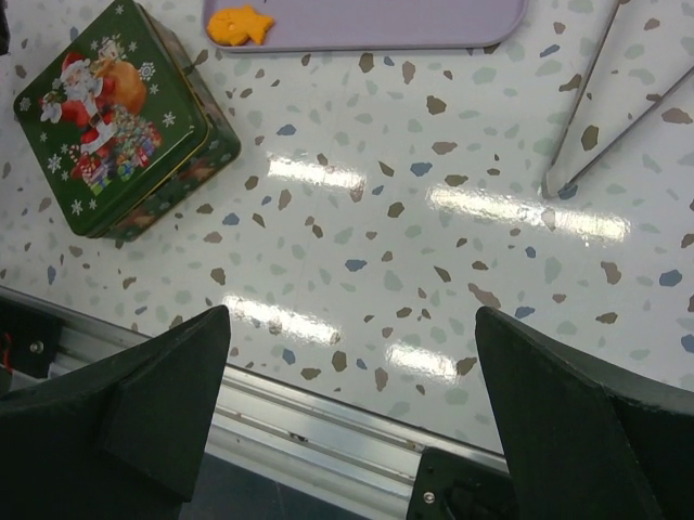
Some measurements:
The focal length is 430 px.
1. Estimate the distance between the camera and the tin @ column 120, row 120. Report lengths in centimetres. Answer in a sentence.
The tin @ column 120, row 120 lies at roughly 38 cm from the camera.
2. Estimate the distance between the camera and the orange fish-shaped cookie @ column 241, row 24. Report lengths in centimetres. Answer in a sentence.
The orange fish-shaped cookie @ column 241, row 24 lies at roughly 40 cm from the camera.
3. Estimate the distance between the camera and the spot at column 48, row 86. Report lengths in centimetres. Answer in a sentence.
The spot at column 48, row 86 lies at roughly 41 cm from the camera.
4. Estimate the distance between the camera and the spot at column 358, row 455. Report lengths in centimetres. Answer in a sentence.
The spot at column 358, row 455 lies at roughly 38 cm from the camera.
